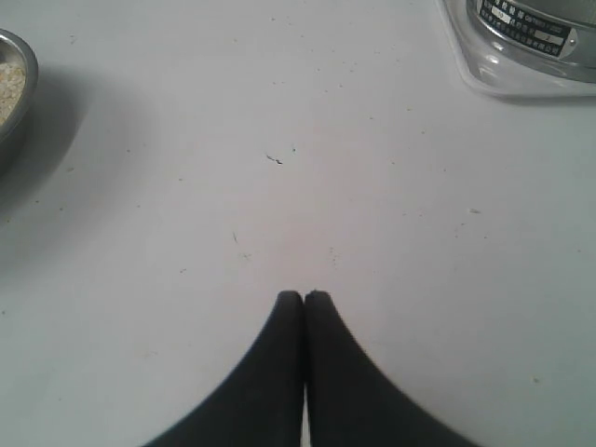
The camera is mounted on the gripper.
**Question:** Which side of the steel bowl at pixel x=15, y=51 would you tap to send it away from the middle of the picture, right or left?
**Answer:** Right

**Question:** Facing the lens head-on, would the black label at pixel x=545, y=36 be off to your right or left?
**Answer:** Left

